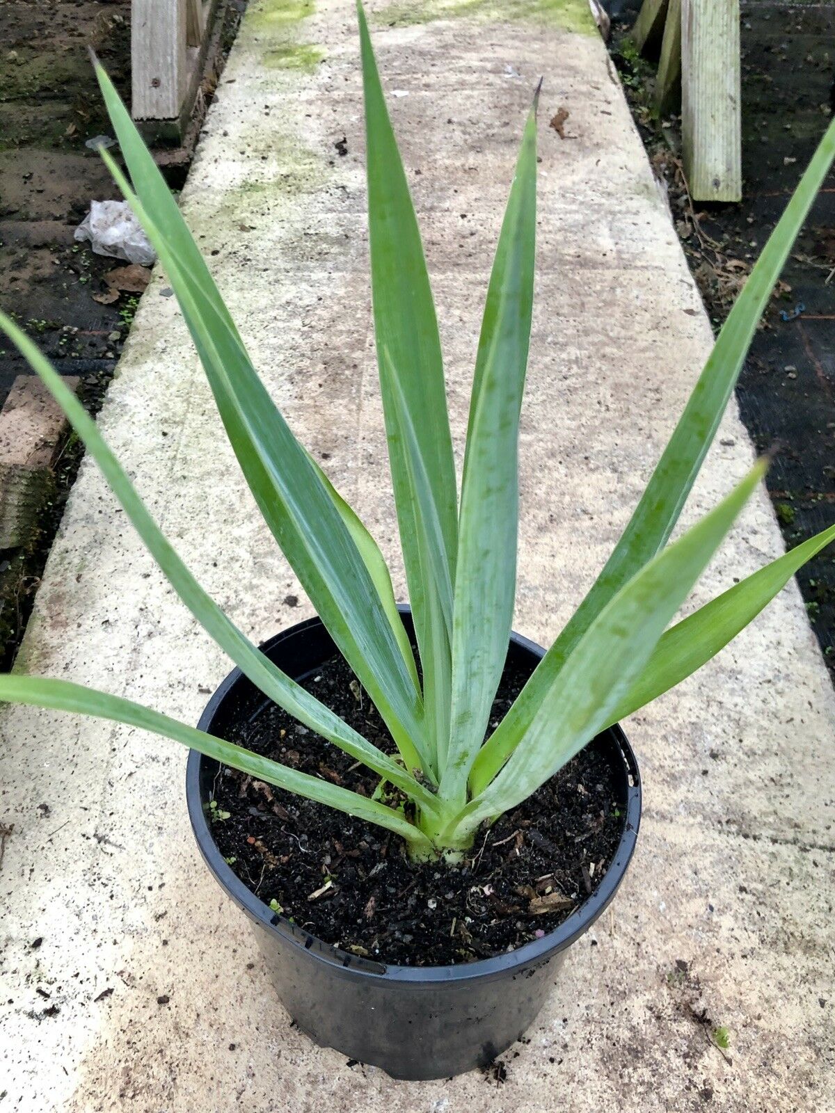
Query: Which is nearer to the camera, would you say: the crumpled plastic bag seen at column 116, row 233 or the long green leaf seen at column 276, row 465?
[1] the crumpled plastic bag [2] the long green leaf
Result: [2] the long green leaf
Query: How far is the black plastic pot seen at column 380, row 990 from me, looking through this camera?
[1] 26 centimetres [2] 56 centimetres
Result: [2] 56 centimetres
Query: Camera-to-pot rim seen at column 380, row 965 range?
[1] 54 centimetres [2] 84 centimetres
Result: [1] 54 centimetres
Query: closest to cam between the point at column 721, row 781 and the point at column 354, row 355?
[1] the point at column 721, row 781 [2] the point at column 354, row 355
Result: [1] the point at column 721, row 781
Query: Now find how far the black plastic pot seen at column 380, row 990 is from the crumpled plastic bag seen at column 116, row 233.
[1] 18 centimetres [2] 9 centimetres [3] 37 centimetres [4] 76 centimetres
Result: [4] 76 centimetres
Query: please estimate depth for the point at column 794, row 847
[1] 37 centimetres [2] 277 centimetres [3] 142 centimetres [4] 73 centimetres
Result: [4] 73 centimetres
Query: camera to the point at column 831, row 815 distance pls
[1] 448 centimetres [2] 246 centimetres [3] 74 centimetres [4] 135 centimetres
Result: [3] 74 centimetres
